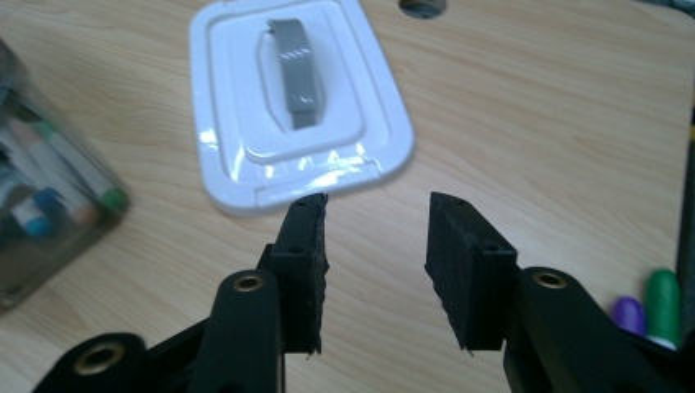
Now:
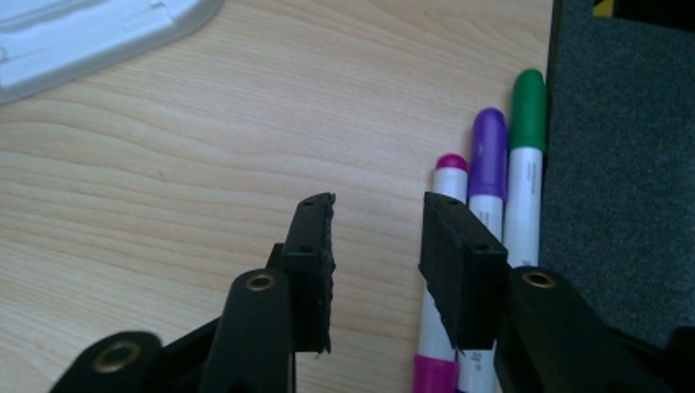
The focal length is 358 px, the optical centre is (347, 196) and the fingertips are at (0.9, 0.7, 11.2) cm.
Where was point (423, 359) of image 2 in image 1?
out of view
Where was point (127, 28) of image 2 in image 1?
[346, 175]
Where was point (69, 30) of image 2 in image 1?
[305, 170]
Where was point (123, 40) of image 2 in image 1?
[343, 184]
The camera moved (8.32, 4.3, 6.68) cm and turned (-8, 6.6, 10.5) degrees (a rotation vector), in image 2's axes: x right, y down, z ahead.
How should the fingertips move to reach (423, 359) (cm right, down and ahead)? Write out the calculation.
Match in image 1: out of view, so can't triangulate
Depth by eye ≈ 14.2 cm
Right of the camera = (x − centre x) × depth ÷ focal length = (423 − 347) × 14.2 ÷ 358 = 3.0 cm
Down from the camera = (y − centre y) × depth ÷ focal length = (359 − 196) × 14.2 ÷ 358 = 6.5 cm
Offset = (right, down, depth) − fingertips = (3.0, 6.5, 14.2) − (0.9, 0.7, 11.2) = (2.1, 5.8, 3.0) cm
Between the fingers? no
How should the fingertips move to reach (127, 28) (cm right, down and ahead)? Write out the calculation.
Match in image 1: (346, 175)
Lens distortion: small
Without the rotation = (346, 175) rotated by (8, -6.6, -10.5) degrees = (296, 128)
Shift in x = 296 − 127 = 169 px
Pixels from centre = 296 − 347 = -51 px
Depth = (focal length × move right − pixels from centre × move ahead) ÷ shift = (358 × 8.32 − (-51) × 6.68) ÷ 169 = (2978.56 − (-340.68)) ÷ 169 = 3319.24 ÷ 169 = 19.6 cm
Right of the camera ≈ -12.2 cm
Down from the camera ≈ -9.3 cm
Offset = (right, down, depth) − fingertips = (-12.2, -9.3, 19.6) − (0.9, 0.7, 11.2) = (-13.1, -10.0, 8.4) cm
Between the fingers? no
